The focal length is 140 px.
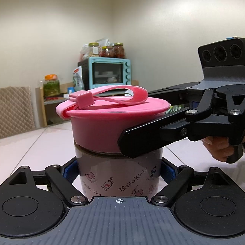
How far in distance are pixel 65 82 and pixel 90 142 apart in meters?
1.263

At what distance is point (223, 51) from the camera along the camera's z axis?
0.119 m

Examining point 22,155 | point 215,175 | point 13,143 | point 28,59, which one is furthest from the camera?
point 28,59

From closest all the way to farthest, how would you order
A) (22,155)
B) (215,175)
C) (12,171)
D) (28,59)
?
(215,175) < (12,171) < (22,155) < (28,59)

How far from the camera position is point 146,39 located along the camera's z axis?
1.092 metres

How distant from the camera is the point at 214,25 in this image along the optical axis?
2.078 ft

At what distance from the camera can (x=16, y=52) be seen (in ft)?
2.726

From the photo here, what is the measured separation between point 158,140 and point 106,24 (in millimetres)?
1642

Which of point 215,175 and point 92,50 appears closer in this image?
point 215,175

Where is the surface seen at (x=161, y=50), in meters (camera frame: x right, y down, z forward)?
(0.318, -0.587, 1.019)

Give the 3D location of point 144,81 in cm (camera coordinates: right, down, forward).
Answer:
(19.4, -36.6, 122.6)

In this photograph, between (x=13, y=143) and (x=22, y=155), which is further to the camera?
(x=13, y=143)

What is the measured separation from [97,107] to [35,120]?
3.936 ft

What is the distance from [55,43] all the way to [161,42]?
928 millimetres

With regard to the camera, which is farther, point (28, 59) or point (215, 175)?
point (28, 59)

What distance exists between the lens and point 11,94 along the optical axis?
2.677 feet

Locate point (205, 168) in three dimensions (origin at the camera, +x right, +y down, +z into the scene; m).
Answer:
(0.166, 0.092, 0.238)

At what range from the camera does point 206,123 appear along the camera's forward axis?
7.4 centimetres

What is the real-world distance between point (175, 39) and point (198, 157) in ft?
3.205

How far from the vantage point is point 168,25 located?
0.898 m

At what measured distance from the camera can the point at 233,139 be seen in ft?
0.215

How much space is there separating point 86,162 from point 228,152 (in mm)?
181

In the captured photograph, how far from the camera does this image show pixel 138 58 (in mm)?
1208
